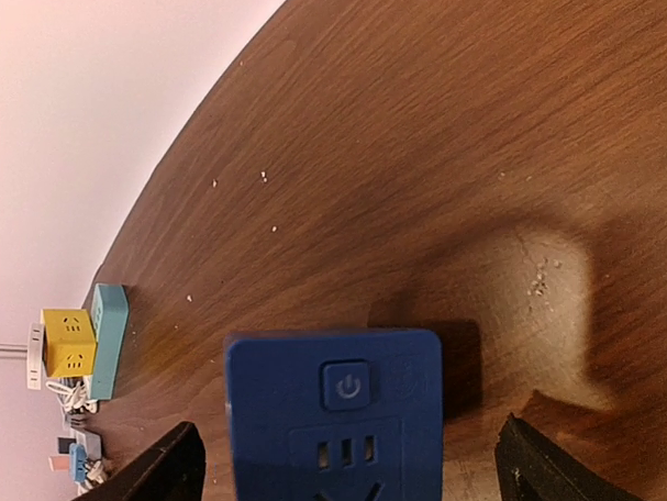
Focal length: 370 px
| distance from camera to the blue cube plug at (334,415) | 90 millimeters. |
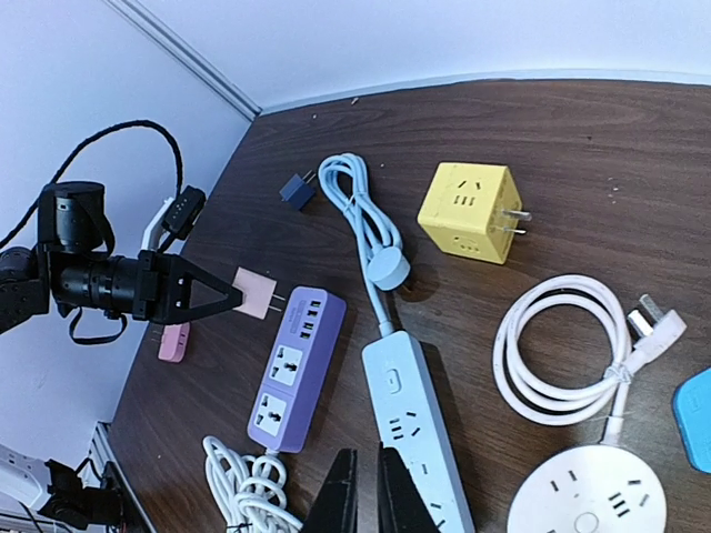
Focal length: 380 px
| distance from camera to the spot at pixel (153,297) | 307 millimeters. |
